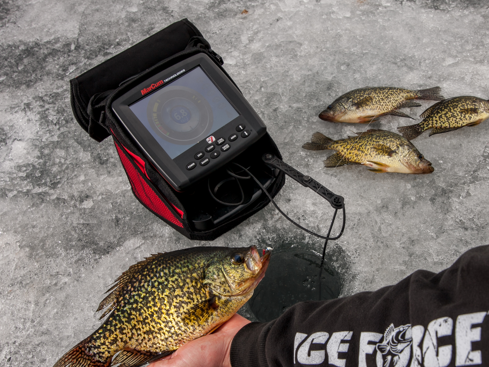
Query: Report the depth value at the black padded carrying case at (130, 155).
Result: The black padded carrying case at (130, 155) sits about 75.3 centimeters away.
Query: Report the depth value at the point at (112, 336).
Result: The point at (112, 336) sits about 68.1 centimeters away.
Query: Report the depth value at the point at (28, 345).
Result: The point at (28, 345) sits about 80.8 centimeters away.
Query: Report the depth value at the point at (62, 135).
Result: The point at (62, 135) sits about 100.7 centimeters away.
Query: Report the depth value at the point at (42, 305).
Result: The point at (42, 305) sits about 84.0 centimeters away.
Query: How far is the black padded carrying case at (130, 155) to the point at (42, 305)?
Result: I get 34.2 centimeters.
